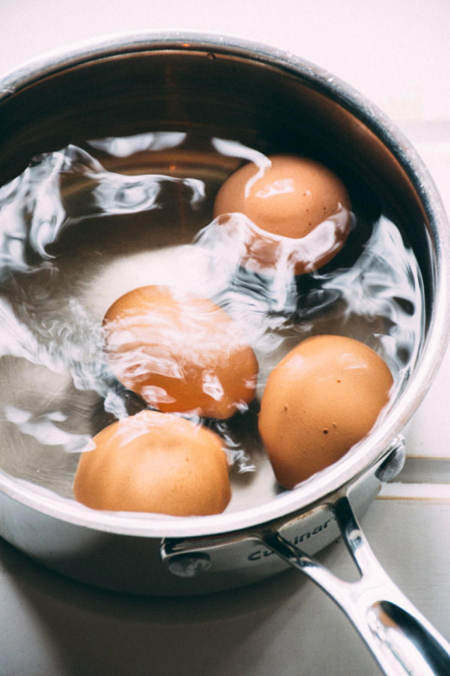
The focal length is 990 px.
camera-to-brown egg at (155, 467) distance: 34.0 centimetres
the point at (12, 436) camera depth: 40.7 centimetres
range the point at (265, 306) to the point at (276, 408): 8.5 centimetres
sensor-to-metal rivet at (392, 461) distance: 32.0 centimetres
